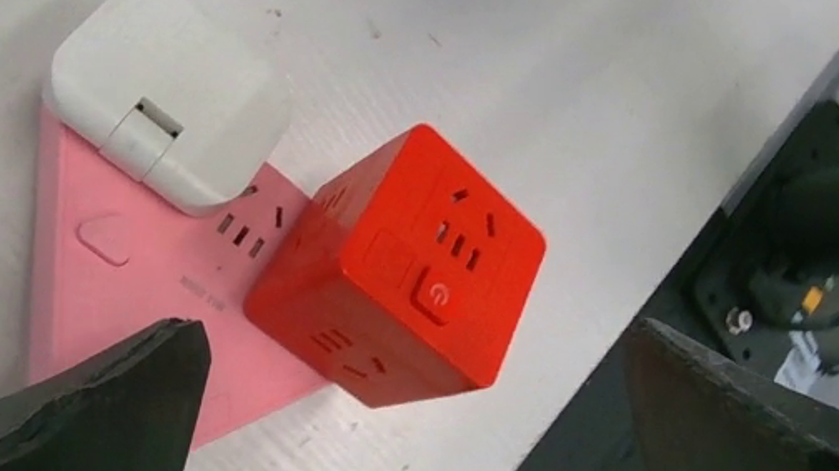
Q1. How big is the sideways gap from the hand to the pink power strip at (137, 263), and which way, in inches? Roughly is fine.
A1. left by 3 inches

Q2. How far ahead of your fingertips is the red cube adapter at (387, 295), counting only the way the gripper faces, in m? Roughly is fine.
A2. 0.03 meters

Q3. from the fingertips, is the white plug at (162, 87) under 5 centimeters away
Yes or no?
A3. no

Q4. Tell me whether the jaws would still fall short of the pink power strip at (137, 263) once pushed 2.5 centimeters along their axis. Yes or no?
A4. yes

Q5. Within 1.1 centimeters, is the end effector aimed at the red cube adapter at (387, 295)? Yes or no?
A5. no

